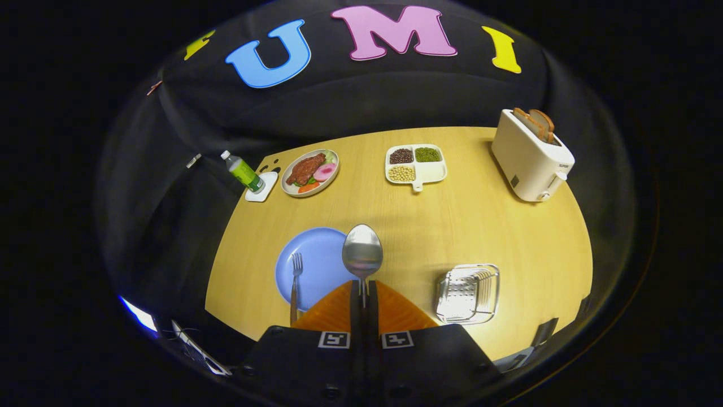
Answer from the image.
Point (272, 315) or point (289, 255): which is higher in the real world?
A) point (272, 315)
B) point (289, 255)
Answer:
B
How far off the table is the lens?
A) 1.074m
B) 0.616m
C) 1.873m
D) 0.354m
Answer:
D
